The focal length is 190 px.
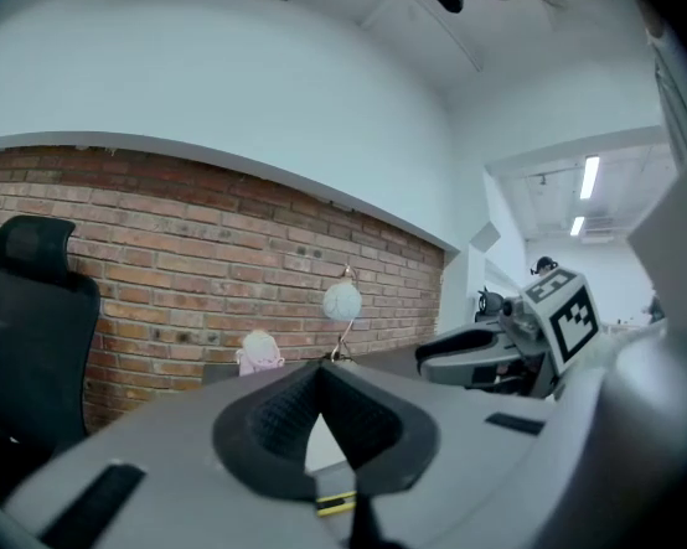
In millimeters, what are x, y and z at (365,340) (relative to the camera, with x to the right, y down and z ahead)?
(111, 325, 905)

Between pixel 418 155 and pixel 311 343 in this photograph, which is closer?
pixel 311 343

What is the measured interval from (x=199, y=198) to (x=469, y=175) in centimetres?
171.8

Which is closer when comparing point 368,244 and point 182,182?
point 182,182

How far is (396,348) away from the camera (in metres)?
1.03

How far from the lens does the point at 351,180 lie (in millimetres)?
670

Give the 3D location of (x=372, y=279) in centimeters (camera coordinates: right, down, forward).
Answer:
(14.4, 2.5, 92.7)

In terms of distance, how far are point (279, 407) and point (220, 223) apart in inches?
25.23

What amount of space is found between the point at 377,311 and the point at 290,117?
3.037ft

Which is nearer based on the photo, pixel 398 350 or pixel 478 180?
pixel 398 350

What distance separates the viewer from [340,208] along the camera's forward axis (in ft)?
2.66

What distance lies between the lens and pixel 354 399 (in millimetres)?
72

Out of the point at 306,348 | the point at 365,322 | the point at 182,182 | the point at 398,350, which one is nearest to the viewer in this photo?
the point at 182,182

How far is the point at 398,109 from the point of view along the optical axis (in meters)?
0.88

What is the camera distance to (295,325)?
2.276ft

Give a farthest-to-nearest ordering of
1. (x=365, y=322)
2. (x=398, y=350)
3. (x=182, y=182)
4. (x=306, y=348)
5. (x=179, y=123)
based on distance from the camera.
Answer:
(x=398, y=350) → (x=365, y=322) → (x=306, y=348) → (x=182, y=182) → (x=179, y=123)

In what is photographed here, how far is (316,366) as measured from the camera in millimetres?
100

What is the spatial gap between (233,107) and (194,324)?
716mm

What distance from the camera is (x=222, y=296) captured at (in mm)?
539

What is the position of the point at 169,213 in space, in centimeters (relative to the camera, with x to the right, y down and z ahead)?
(-54.5, -19.3, 42.8)

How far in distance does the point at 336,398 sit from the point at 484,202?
1.59 m

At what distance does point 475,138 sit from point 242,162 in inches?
68.70

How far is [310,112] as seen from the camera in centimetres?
56.0
